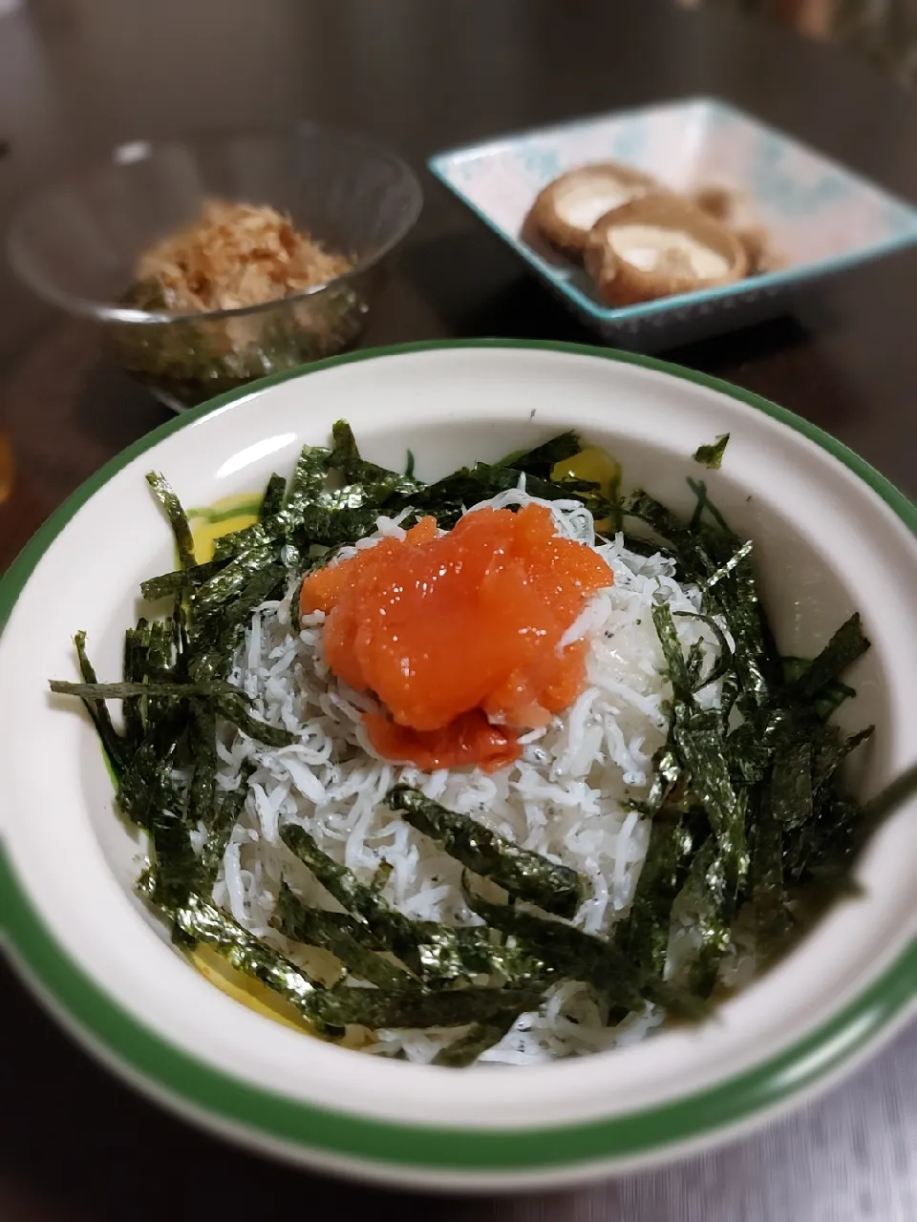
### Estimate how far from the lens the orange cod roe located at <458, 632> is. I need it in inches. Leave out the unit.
8.6

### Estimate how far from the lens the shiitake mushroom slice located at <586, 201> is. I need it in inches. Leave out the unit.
14.9

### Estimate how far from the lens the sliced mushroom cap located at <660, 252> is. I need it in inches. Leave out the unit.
14.0

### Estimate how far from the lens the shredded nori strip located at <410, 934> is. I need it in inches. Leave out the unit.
8.3

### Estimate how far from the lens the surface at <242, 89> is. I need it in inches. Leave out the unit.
19.3

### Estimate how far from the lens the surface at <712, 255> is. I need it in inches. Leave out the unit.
13.9

